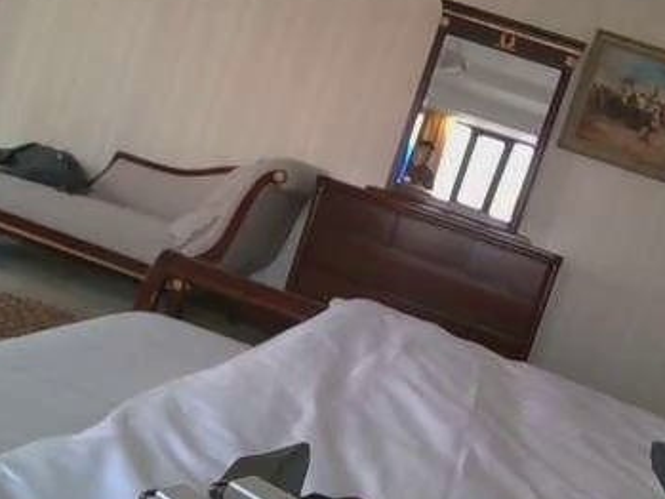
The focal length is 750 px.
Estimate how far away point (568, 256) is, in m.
3.756
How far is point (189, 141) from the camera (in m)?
3.873
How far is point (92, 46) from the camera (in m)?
3.876
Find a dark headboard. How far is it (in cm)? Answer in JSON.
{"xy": [458, 275], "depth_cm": 334.6}
